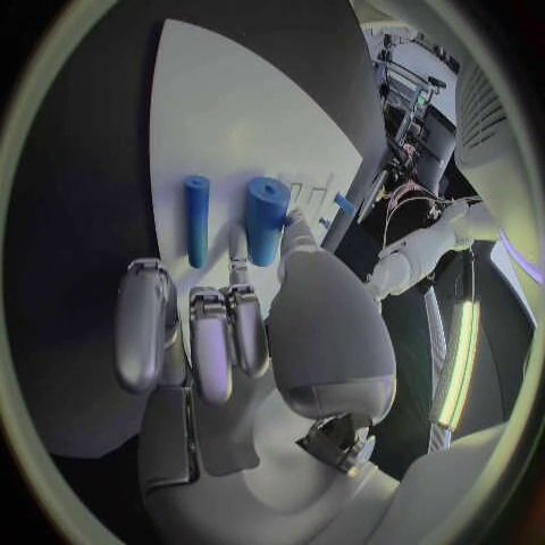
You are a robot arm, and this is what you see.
est. length of the thinner blue peg: 4.9 cm
depth to the thinner blue peg: 8.0 cm
